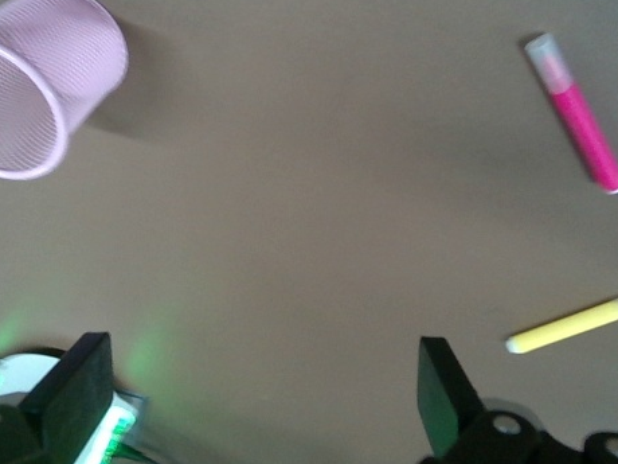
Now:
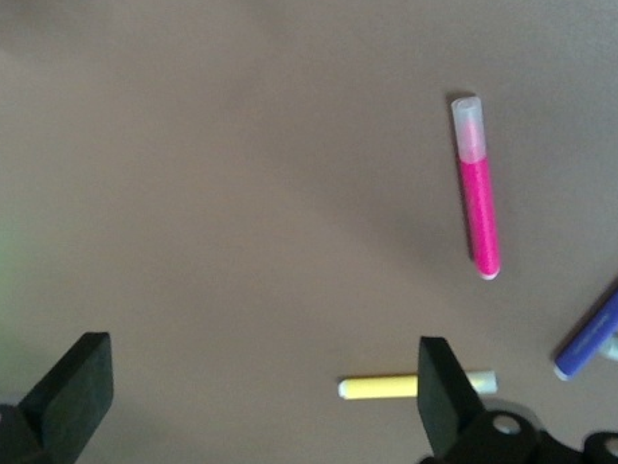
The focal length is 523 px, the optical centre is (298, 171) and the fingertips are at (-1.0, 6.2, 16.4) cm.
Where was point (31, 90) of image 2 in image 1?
[170, 165]
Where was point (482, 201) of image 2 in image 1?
[585, 123]
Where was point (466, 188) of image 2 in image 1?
[565, 116]
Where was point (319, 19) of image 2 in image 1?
[386, 20]
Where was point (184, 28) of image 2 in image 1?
[278, 69]
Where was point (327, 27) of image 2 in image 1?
[395, 24]
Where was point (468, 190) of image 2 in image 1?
[567, 118]
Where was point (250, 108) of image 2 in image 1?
[351, 115]
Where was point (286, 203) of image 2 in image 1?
[407, 187]
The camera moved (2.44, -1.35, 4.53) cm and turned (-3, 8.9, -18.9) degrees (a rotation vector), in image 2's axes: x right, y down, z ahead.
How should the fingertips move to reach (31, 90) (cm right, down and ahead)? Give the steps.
Same point in image 1: (170, 165)
Lens distortion: small
Corrected for the turn = (170, 165) rotated by (3, -8.9, 18.9) degrees = (95, 80)
Shift in x = 95 − 31 = 64 px
Pixels from centre = 95 − 298 = -203 px
Depth = (focal length × move right − pixels from centre × move ahead) / shift = (523 × 2.44 − (-203) × 4.53) / 64 = (1276.12 − (-919.59)) / 64 = 2195.71 / 64 = 34.3 cm
Right of the camera = (x − centre x) × depth / focal length = (31 − 298) × 34.3 / 523 = -17.5 cm
Down from the camera = (y − centre y) × depth / focal length = (90 − 171) × 34.3 / 523 = -5.3 cm
From the fingertips = (right, down, depth) − fingertips = (-17.5, -5.3, 34.3) − (-1.0, 6.2, 16.4) = (-16.5, -11.5, 17.9) cm
Would the fingertips close on that exact spot? no
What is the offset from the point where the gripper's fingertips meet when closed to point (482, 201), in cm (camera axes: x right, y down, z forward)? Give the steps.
Same point in image 1: (585, 123)
Lens distortion: small
Corrected for the turn = (585, 123) rotated by (3, -8.9, 18.9) degrees = (493, 177)
Shift in y = 177 − 201 = -24 px
Pixels from centre = 177 − 171 = 6 px
Depth = (focal length × move down − pixels from centre × move ahead) / shift = (523 × (-1.35) − 6 × 4.53) / (-24) = (-706.05 − 27.18) / (-24) = -733.23 / (-24) = 30.6 cm
Right of the camera = (x − centre x) × depth / focal length = (482 − 298) × 30.6 / 523 = 10.8 cm
Down from the camera = (y − centre y) × depth / focal length = (201 − 171) × 30.6 / 523 = 1.8 cm
From the fingertips = (right, down, depth) − fingertips = (10.8, 1.8, 30.6) − (-1.0, 6.2, 16.4) = (11.8, -4.4, 14.2) cm
Would the fingertips close on that exact spot? no
